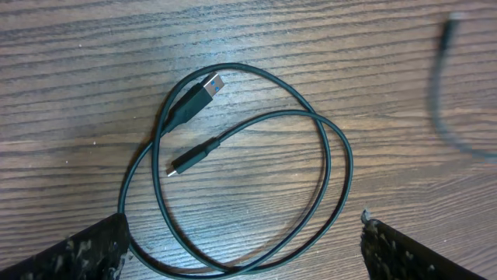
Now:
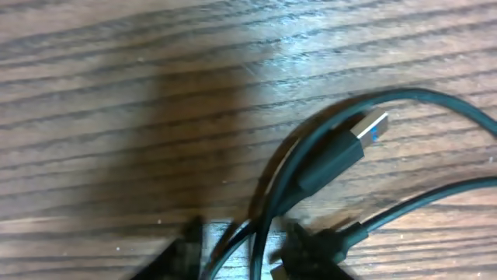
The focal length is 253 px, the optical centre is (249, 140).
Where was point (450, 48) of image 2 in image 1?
[255, 44]
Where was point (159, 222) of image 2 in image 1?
[94, 143]
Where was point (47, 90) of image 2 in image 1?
[20, 61]
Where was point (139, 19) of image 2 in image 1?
[79, 23]
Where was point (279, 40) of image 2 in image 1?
[161, 37]
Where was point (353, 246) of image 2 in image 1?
[218, 158]
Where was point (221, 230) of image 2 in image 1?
[135, 147]
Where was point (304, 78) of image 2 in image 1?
[176, 58]
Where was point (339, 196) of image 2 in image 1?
[205, 126]
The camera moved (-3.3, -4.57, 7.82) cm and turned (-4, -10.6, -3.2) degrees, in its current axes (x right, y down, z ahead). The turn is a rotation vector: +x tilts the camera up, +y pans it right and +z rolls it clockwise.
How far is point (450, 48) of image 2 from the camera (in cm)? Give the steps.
Same point in image 1: (255, 44)
Lens distortion: small
Without the rotation = (255, 44) rotated by (4, 10.6, 3.2) degrees = (310, 22)
Shift in x = 310 - 450 = -140 px
Pixels from centre = 310 - 249 = 61 px
Depth = (focal length * move right - pixels from centre * move ahead) / shift = (253 * (-3.3) - 61 * 7.82) / (-140) = (-834.9 - 477.02) / (-140) = -1311.92 / (-140) = 9.4 cm
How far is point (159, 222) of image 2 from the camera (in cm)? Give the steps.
Same point in image 1: (94, 143)
Lens distortion: small
Without the rotation = (94, 143) rotated by (4, 10.6, 3.2) degrees = (153, 119)
Shift in y = 119 - 222 = -103 px
Pixels from centre = 119 - 140 = -21 px
Depth = (focal length * move down - pixels from centre * move ahead) / shift = (253 * (-4.57) - (-21) * 7.82) / (-103) = (-1156.21 - (-164.22)) / (-103) = -991.99 / (-103) = 9.6 cm
